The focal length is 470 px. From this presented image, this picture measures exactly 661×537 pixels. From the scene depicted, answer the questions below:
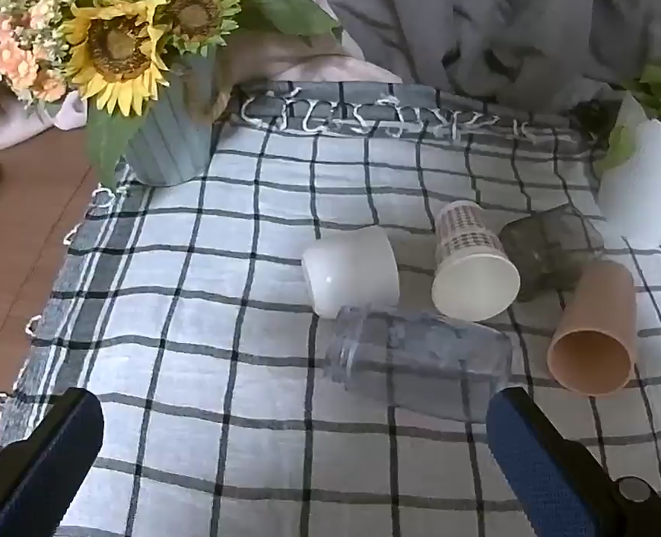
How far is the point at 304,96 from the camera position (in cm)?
55.6

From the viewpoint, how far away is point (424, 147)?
0.551m

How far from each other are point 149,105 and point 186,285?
16.1 centimetres

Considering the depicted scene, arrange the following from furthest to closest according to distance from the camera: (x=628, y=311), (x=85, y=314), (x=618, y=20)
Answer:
(x=618, y=20), (x=85, y=314), (x=628, y=311)

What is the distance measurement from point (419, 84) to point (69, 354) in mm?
504

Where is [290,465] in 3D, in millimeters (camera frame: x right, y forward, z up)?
(-26, 305, -137)

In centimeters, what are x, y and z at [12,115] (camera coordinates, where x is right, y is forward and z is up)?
(-47.5, 55.7, 23.0)

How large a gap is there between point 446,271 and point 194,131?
288mm

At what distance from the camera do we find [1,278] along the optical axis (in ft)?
1.312

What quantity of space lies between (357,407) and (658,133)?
38.5 centimetres

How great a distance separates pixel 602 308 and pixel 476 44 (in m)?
0.348

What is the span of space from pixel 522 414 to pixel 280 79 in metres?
0.545

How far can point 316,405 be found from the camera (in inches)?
13.24

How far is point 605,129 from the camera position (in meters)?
0.527

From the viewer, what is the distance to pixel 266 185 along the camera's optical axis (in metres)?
0.495

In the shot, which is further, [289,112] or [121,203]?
[289,112]

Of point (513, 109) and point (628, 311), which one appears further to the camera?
point (513, 109)

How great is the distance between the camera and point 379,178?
51.2cm

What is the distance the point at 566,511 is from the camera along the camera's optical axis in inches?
2.78

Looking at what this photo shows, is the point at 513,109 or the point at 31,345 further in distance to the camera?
the point at 513,109

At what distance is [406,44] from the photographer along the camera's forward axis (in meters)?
0.535

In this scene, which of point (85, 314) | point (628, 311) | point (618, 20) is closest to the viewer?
point (628, 311)

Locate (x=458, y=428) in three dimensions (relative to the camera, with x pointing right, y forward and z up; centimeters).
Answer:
(9.7, 32.7, -11.9)
